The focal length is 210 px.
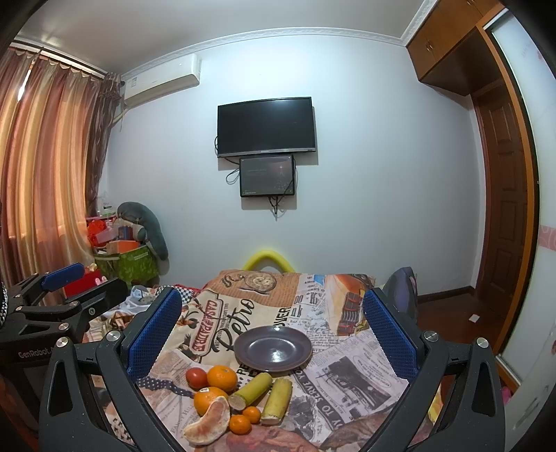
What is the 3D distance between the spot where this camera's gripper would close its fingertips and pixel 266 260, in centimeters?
150.9

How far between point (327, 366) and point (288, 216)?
1.240 metres

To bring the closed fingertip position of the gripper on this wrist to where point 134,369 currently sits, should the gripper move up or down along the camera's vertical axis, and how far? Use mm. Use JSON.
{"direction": "down", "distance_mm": 20}

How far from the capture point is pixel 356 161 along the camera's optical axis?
4.791ft

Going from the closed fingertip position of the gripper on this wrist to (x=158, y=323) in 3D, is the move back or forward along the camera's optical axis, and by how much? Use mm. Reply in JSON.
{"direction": "back", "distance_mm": 43}

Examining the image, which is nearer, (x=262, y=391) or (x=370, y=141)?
(x=262, y=391)

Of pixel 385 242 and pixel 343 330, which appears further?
pixel 385 242

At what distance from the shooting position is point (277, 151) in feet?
4.780

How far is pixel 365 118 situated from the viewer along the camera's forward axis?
54.96 inches

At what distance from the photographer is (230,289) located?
0.793 meters

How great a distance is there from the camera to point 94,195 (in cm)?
154.4

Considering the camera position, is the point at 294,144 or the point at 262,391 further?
the point at 294,144

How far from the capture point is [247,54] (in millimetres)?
1404

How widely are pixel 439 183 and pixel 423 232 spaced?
46.2 cm

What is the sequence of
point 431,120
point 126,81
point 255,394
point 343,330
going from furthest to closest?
point 126,81 → point 431,120 → point 343,330 → point 255,394

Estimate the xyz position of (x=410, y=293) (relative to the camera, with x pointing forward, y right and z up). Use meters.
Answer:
(1.298, 1.026, -0.466)

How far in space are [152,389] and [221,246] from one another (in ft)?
4.555

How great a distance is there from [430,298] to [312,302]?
1.617 metres

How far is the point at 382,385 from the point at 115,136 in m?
2.638

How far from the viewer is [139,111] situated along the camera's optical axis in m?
1.598

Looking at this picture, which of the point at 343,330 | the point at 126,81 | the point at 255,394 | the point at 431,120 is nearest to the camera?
the point at 255,394

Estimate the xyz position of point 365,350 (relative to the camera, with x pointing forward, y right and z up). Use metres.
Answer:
(0.442, 0.236, -0.304)

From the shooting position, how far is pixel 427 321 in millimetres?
1284

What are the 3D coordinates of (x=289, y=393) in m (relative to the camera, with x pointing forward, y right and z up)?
(0.321, 0.034, -0.309)

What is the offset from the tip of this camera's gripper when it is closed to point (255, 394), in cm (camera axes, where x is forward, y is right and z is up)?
(18.0, -3.0, -26.5)

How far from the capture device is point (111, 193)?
1730 millimetres

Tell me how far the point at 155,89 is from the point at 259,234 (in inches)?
65.43
